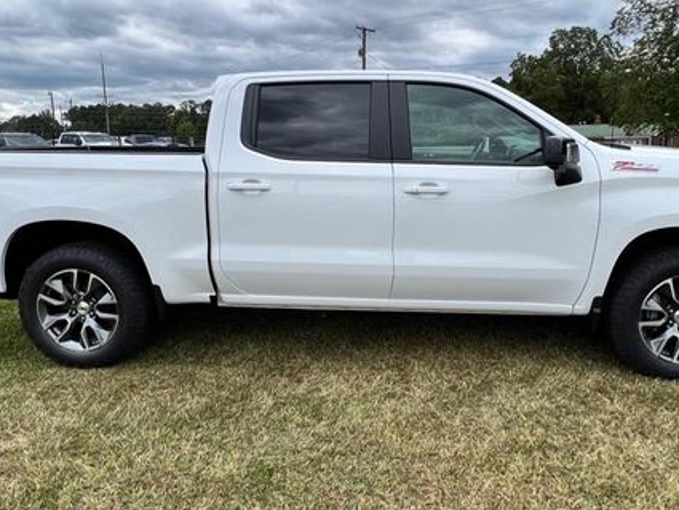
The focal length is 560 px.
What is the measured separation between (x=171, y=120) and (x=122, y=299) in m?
63.9

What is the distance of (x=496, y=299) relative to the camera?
334 centimetres

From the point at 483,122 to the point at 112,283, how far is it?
248cm

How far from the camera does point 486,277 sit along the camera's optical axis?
10.7 feet

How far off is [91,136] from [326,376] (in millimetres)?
24998

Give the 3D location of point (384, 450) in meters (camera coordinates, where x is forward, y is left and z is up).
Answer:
(2.73, -0.22, -0.93)

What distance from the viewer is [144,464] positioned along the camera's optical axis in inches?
105

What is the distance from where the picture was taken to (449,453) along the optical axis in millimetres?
2686

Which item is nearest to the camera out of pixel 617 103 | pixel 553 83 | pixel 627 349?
pixel 627 349

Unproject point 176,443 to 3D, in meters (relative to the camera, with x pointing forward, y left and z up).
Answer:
(2.83, 0.79, -0.91)

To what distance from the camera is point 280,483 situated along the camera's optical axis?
2524 millimetres

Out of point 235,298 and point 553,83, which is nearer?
point 235,298

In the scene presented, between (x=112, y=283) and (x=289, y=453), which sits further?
(x=112, y=283)

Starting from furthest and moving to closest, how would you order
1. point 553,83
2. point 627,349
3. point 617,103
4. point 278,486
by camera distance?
point 553,83
point 617,103
point 627,349
point 278,486

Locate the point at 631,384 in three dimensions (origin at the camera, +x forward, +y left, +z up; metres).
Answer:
(3.24, -1.71, -0.75)

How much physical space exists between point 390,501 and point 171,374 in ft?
5.73

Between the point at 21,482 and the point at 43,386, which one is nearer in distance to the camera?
the point at 21,482

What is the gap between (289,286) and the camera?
347cm

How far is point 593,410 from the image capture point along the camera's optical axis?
9.82 feet

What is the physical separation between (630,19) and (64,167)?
2525 cm

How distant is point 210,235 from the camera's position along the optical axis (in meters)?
3.43

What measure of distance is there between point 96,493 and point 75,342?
1451mm

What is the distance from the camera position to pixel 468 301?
336cm
